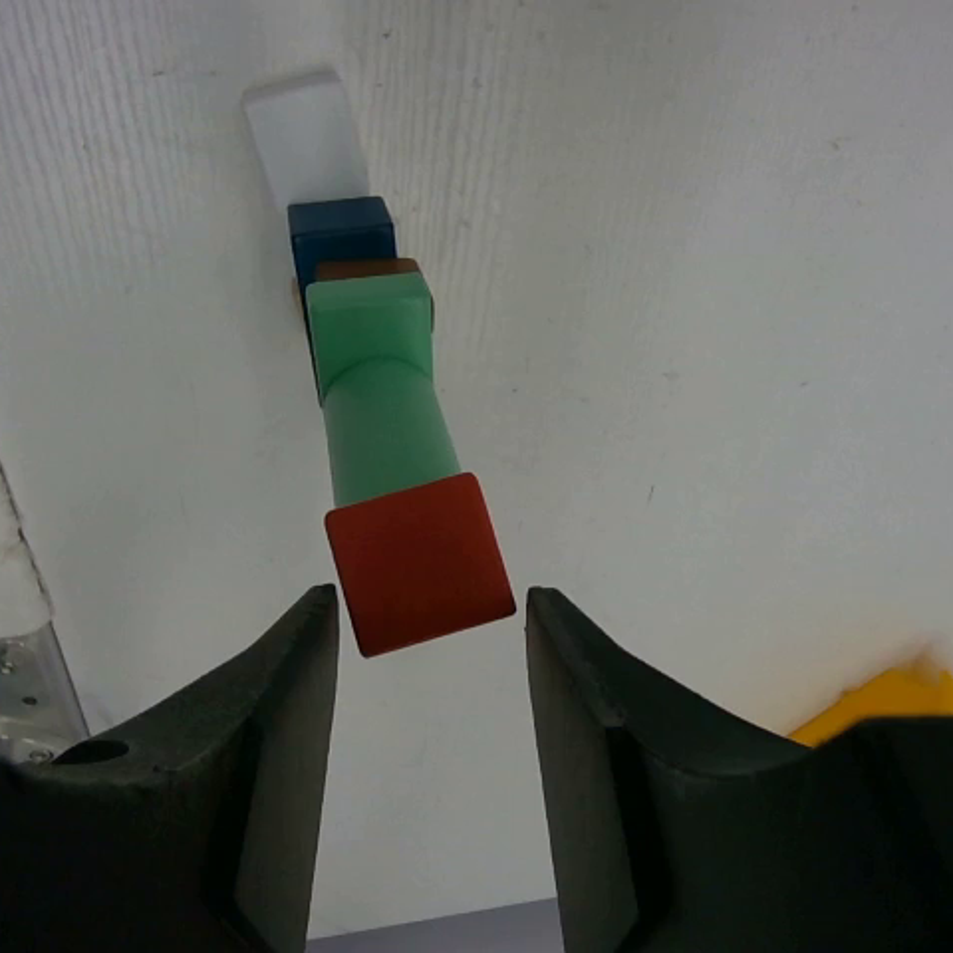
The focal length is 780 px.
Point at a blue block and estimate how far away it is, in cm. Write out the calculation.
Position in the image: (336, 233)
Endpoints: (295, 259), (393, 242)
Span in the image = sqrt((393 - 295)**2 + (259 - 242)**2) = 99 px
True span ~ 2.8 cm
Distance = focal length * true span / span in the image = 780 * 2.8 / 99 = 22.1 cm
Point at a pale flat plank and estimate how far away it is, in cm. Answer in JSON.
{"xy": [296, 124], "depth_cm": 23.3}
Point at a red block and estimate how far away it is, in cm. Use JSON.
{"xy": [415, 562], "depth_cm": 14.1}
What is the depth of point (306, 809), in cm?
11.0
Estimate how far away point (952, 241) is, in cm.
30.3
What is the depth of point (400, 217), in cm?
25.9
